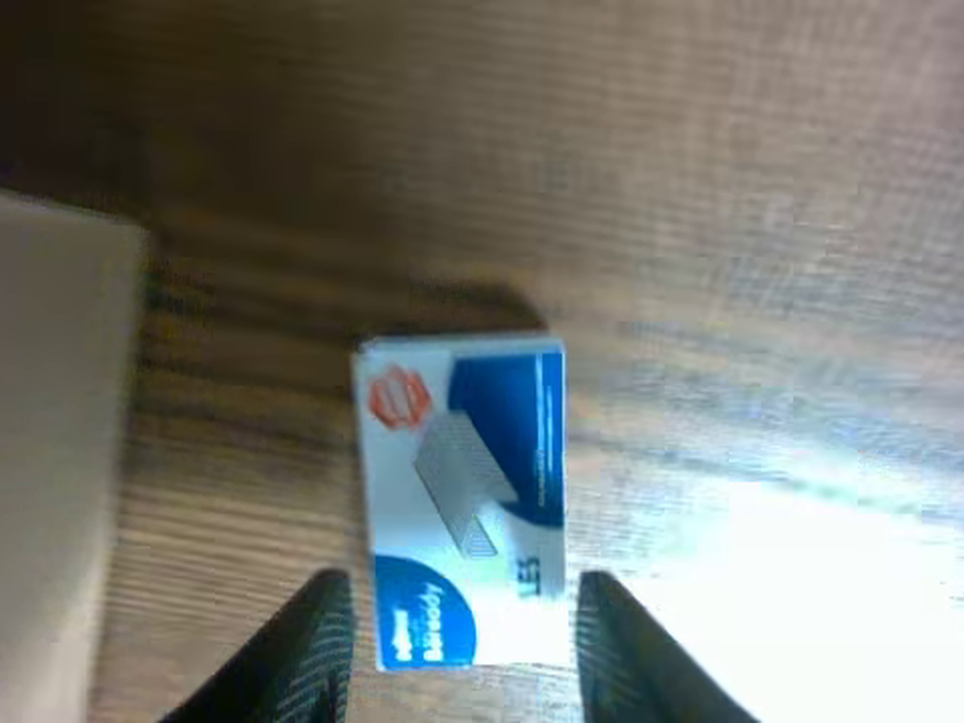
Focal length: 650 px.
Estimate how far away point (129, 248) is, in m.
0.110
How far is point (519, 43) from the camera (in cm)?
10.0
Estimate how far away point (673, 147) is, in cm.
10.2
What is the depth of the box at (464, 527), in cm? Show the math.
Physical size: about 5.1 cm
Edge pixels: (458, 339), (469, 664)
Size in pixels = sqrt((469 - 458)^2 + (664 - 339)^2) = 325 px
Distance from the camera = focal length * physical size / size in pixels = 650 * 5.1 / 325 = 10.2 cm
